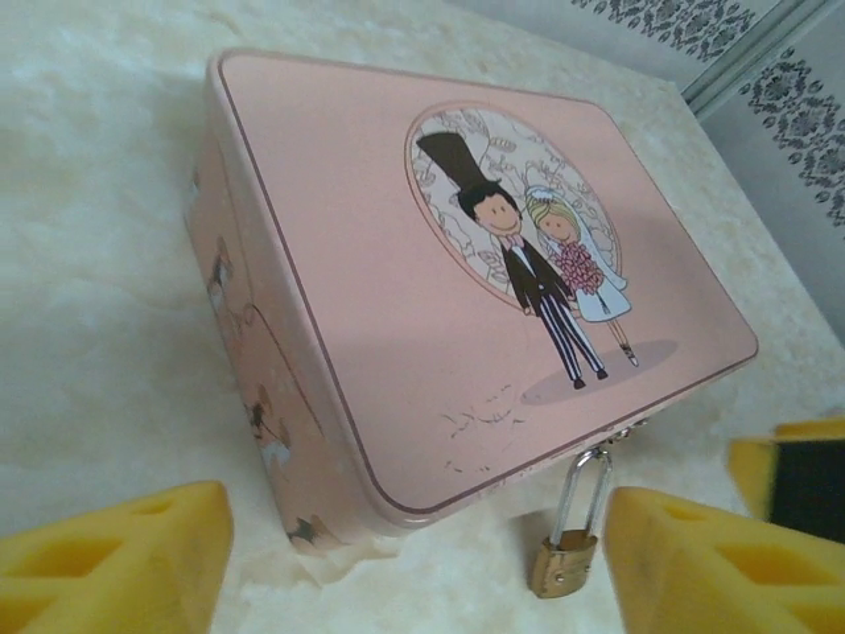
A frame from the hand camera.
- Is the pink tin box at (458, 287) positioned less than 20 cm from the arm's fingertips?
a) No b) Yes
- b) Yes
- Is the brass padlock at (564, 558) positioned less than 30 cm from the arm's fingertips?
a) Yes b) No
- a) Yes
